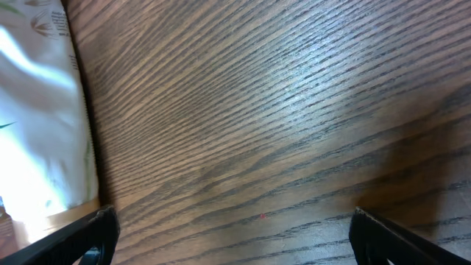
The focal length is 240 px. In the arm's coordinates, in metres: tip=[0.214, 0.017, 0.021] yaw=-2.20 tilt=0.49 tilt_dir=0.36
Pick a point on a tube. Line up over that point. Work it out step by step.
Tube: at (37, 110)
Where the gripper would land: (258, 189)
Offset right in the picture: about -0.137 m
Offset up in the picture: about 0.036 m
Picture right, in the arm's axes = (cos(yaw), sin(yaw)) = (cos(-2.20), sin(-2.20)) = (-0.589, -0.808)
Picture up, in the arm's axes = (-sin(yaw), cos(yaw)) = (0.808, -0.589)
Move = offset right * picture right + offset up * picture up = -0.137 * (-0.589, -0.808) + 0.036 * (0.808, -0.589) = (0.110, 0.089) m
Target = tip + move = (0.214, 0.017) + (0.110, 0.089) = (0.324, 0.106) m
Distance to move = sqrt(0.110^2 + 0.089^2) = 0.141 m
Lined up before moving (within 0.02 m)? 0.141 >= 0.02, so no
